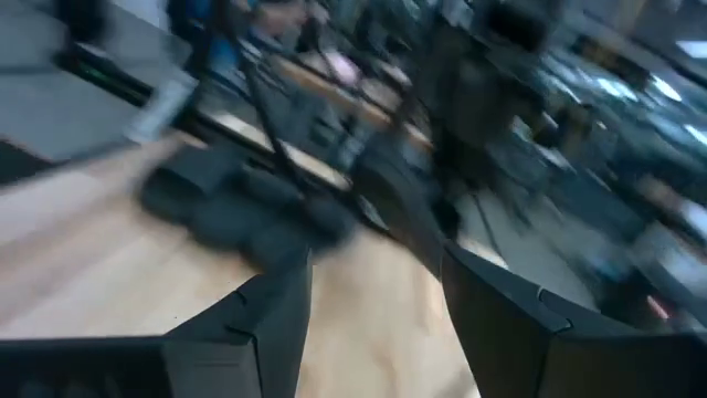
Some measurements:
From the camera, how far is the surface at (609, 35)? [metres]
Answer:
The camera depth at the surface at (609, 35) is 4.003 m.
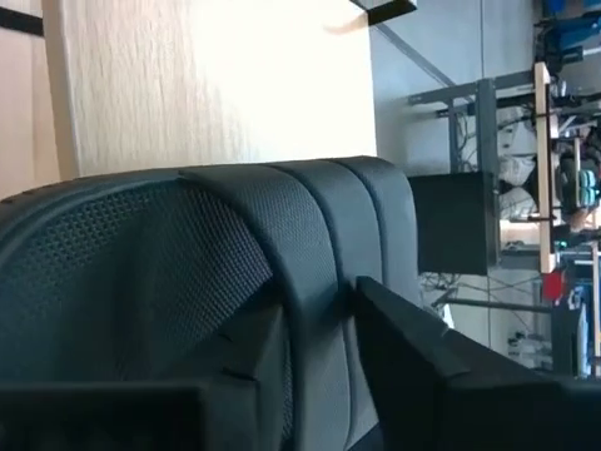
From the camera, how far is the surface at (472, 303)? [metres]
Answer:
The camera depth at the surface at (472, 303) is 2.982 m.
